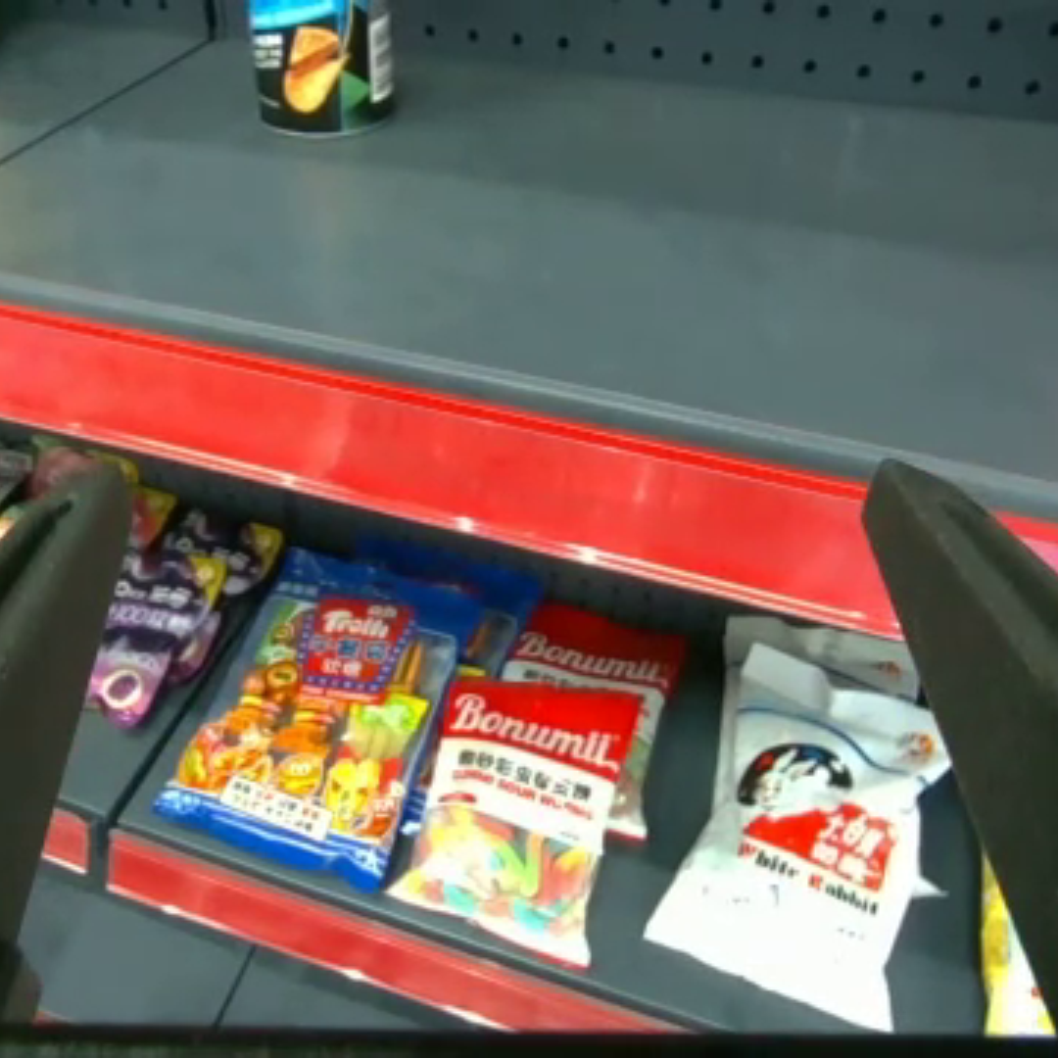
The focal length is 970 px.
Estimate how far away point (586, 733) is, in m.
0.638
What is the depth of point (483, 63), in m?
0.510
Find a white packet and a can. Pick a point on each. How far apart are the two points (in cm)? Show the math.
White packet: pixel (783, 906), depth ≈ 56.0 cm
Can: pixel (307, 89), depth ≈ 41.7 cm
Offset in the image plane ≈ 48.4 cm
Depth offset = 56.0 − 41.7 = 14.3 cm
Straight-line distance = √(offset in the image plane² + depth offset²) = √(48.4² + 14.3²) = 50.5 cm
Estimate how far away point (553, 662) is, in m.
0.714
